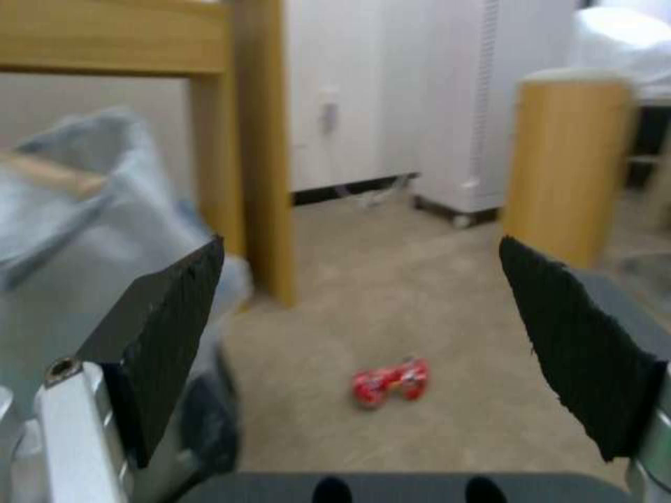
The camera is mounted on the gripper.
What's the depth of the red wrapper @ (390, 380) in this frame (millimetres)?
About 591 mm.

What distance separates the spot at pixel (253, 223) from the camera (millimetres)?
About 870 mm.

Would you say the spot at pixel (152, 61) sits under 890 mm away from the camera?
Yep.

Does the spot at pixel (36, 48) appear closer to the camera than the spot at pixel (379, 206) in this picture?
Yep.

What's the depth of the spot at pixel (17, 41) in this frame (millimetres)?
About 504 mm.

